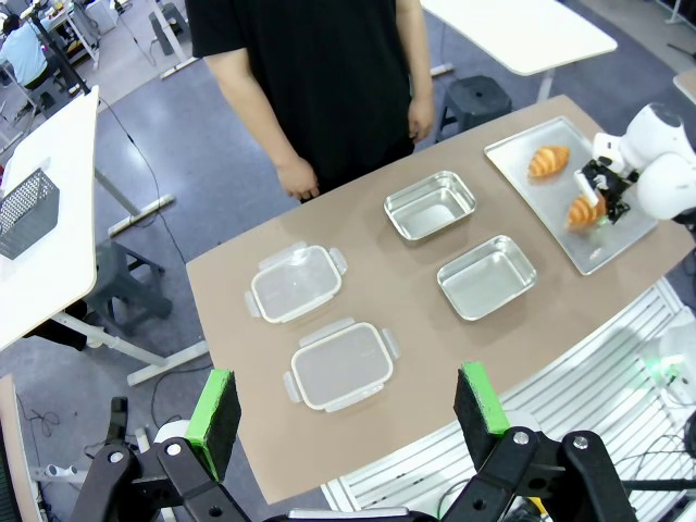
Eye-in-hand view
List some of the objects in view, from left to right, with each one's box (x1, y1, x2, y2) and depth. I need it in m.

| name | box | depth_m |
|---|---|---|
| black mesh basket | [0, 169, 60, 260] | 1.027 |
| dark gray stool | [85, 241, 173, 335] | 1.613 |
| clear plastic lid | [246, 244, 346, 323] | 0.859 |
| clear plastic lid | [285, 319, 398, 411] | 0.769 |
| metal tray | [384, 171, 476, 241] | 0.899 |
| dark gray stool | [436, 76, 512, 142] | 1.634 |
| metal tray | [437, 236, 536, 321] | 0.800 |
| metal tray | [484, 117, 657, 275] | 0.788 |

